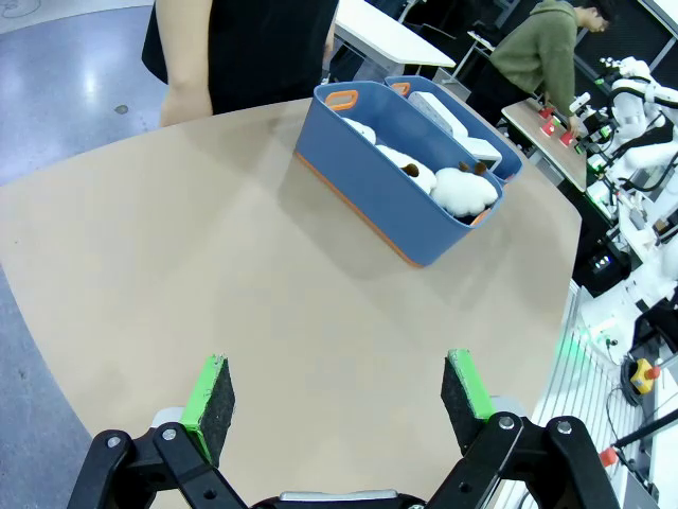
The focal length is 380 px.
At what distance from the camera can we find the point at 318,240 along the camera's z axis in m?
0.446

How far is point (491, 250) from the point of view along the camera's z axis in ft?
1.989

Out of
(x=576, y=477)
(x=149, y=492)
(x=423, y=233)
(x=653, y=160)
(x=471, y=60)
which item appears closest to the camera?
(x=576, y=477)

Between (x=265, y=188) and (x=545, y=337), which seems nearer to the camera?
(x=265, y=188)

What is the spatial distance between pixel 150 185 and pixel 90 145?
136.8cm

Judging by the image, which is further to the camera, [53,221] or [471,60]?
[471,60]

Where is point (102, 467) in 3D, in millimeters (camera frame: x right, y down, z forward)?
(-60, 52, 74)

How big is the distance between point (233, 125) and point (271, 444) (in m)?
0.417

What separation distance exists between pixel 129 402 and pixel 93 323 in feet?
0.244

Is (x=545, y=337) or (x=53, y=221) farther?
(x=545, y=337)

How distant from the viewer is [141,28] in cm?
207.8

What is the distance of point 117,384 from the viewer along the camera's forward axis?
0.256 meters

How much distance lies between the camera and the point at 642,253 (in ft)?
5.082

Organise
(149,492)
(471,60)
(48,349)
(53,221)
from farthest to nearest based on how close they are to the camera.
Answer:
(471,60), (53,221), (48,349), (149,492)

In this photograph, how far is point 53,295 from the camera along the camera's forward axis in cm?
26.8

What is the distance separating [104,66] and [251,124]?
6.219ft

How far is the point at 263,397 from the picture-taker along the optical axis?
30.7 cm

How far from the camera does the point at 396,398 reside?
36.3cm

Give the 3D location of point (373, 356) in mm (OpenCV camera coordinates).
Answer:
(35, 98, 381)

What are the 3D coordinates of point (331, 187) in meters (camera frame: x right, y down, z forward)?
(-0.010, -0.099, 0.514)

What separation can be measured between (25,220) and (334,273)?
1.110 feet

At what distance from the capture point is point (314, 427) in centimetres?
30.9

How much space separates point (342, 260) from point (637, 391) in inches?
38.99
